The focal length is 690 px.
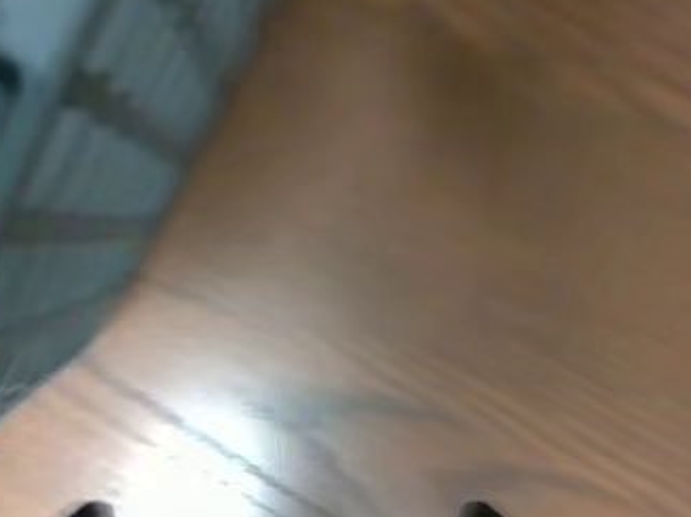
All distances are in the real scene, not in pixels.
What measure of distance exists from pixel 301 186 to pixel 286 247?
3.4 centimetres

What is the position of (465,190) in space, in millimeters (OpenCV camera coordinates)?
(62, -35, 371)

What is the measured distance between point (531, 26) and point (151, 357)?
0.267m

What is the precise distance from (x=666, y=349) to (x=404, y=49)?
0.208 meters

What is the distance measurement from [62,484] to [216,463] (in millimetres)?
89

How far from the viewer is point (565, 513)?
37.1 cm

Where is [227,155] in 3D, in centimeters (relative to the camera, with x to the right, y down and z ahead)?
(-6.4, -5.5, 36.8)

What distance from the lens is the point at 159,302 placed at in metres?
0.366

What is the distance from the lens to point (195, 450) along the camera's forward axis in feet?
1.203

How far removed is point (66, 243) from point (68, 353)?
140 millimetres

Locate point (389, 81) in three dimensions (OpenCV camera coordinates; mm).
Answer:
(22, -93, 371)

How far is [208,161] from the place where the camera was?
1.205 feet

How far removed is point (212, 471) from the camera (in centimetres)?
36.7

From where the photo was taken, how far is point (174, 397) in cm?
36.6

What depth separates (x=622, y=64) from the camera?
0.373 metres

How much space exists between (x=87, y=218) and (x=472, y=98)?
229 mm

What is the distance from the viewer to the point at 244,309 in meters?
0.368

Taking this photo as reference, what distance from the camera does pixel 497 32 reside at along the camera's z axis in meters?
0.372
